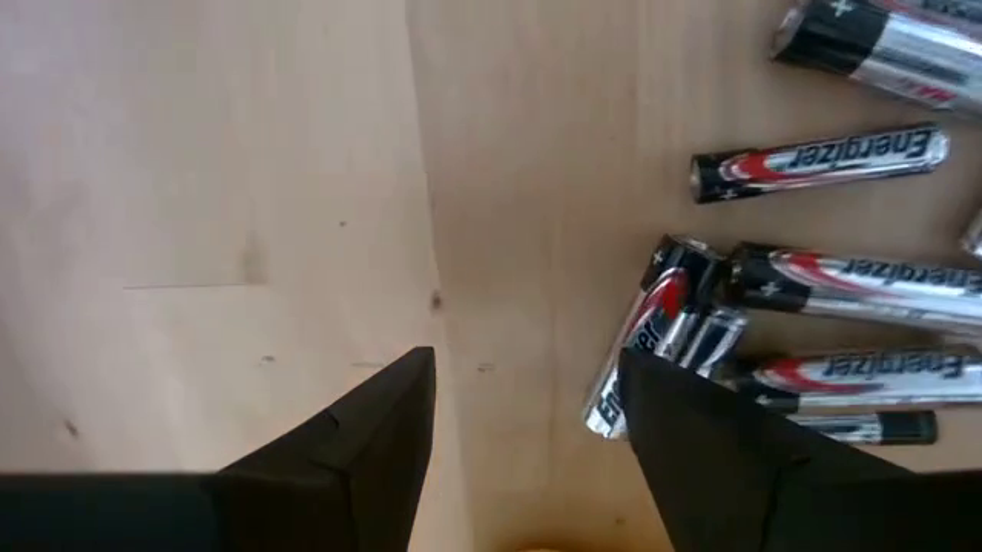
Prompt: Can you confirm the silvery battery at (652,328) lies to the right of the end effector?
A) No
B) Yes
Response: B

